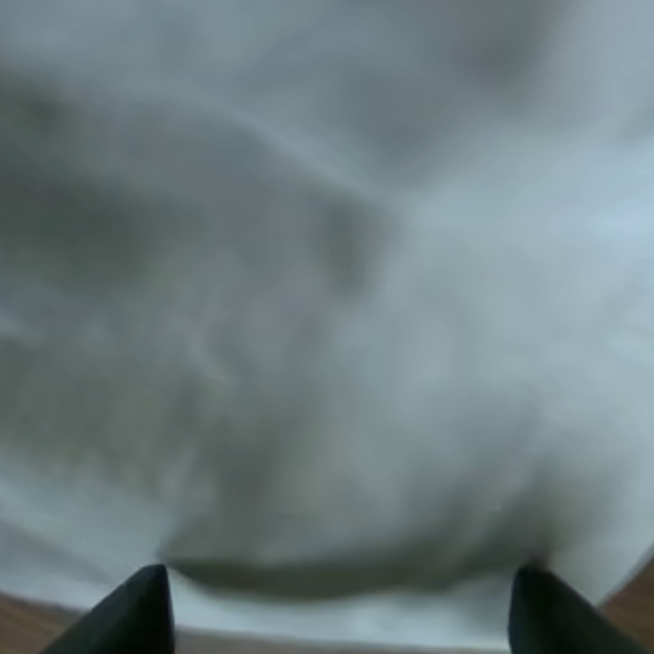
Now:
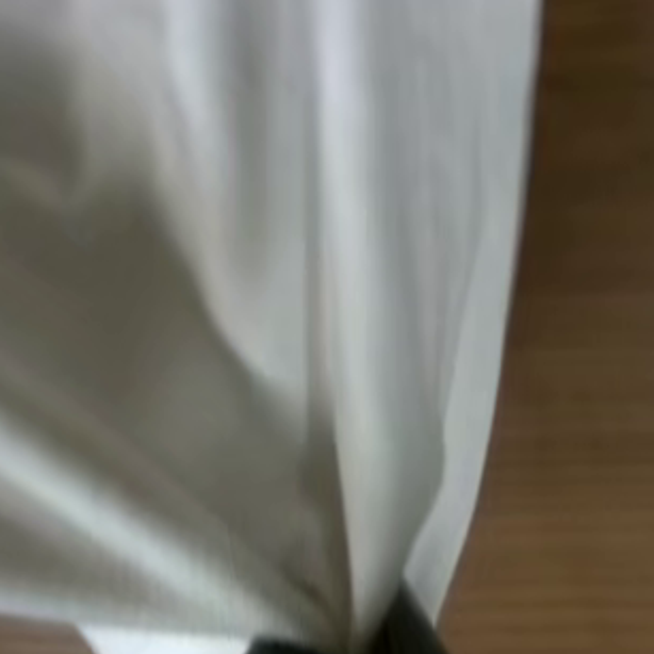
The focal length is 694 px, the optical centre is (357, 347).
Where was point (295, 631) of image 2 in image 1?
on the gripper
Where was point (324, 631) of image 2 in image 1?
on the gripper
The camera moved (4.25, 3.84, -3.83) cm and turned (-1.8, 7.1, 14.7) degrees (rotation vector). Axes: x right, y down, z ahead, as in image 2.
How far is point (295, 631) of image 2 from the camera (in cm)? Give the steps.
Match in image 1: it moves with the camera, so can't triangulate
Depth by eye ≈ 7.2 cm
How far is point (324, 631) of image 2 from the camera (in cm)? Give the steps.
Match in image 1: it moves with the camera, so can't triangulate
Depth by eye ≈ 7.5 cm
